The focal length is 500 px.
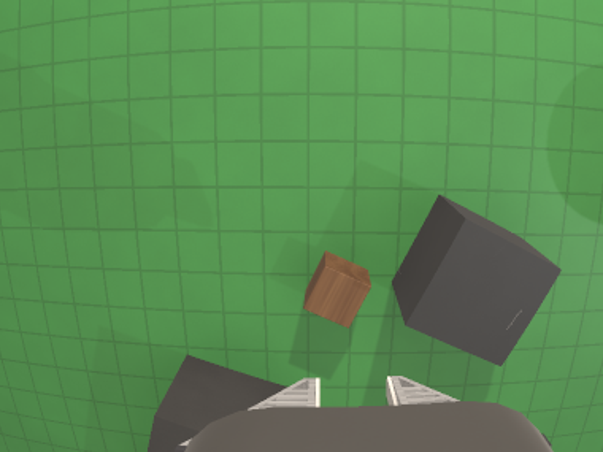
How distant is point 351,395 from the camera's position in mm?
261

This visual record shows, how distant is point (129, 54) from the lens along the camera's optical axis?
22.1 cm

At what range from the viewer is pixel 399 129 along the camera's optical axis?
224 mm

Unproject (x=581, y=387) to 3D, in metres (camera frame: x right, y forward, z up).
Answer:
(0.167, 0.254, -0.097)

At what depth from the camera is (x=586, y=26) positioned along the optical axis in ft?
0.669

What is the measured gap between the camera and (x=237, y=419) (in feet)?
0.303

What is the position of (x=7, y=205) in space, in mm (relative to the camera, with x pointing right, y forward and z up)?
(-165, 245, 12)

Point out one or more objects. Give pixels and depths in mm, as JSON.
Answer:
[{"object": "cube", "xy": [337, 289], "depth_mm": 221}]

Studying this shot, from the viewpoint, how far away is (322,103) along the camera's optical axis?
0.731 feet

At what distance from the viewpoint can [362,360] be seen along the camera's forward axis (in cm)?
25.5

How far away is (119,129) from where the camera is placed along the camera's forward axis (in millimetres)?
231
